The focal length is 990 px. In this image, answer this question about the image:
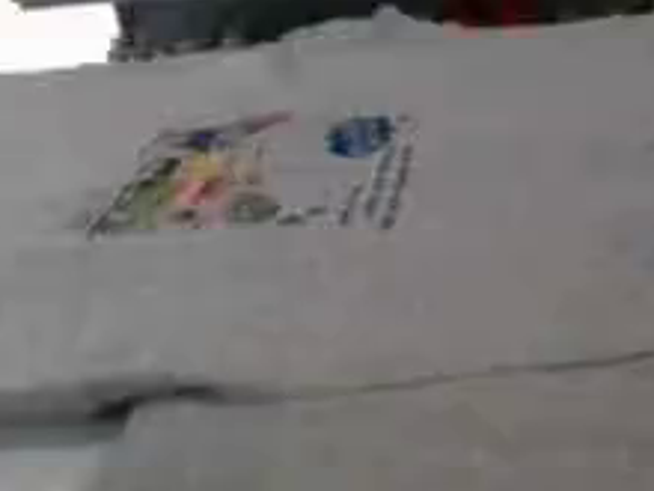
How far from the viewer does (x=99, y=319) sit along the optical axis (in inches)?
15.25

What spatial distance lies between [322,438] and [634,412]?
91mm

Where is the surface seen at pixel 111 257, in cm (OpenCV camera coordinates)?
(-8.6, 0.6, 43.9)

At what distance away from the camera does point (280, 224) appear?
0.437 metres

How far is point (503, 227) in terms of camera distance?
394mm

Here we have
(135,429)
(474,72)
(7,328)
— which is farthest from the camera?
(474,72)

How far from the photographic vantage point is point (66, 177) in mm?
542

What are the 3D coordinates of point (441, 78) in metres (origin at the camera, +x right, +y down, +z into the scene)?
(0.067, -0.095, 0.580)

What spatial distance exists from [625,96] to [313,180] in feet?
0.551

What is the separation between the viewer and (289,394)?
1.039ft

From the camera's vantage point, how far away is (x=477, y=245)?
0.385 metres

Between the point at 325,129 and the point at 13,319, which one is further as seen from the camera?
the point at 325,129

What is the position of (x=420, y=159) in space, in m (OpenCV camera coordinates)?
(0.045, -0.041, 0.477)

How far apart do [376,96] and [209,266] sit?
197 mm

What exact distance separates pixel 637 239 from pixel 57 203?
0.283m

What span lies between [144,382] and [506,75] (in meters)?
0.316

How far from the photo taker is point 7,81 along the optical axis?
74.1cm

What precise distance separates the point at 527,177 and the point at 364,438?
18.9 centimetres

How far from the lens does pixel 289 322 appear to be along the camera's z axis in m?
0.359

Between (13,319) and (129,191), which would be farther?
(129,191)

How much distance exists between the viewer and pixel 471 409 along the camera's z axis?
11.36 inches

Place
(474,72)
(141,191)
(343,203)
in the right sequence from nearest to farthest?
(343,203) → (141,191) → (474,72)

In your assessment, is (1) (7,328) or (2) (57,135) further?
(2) (57,135)
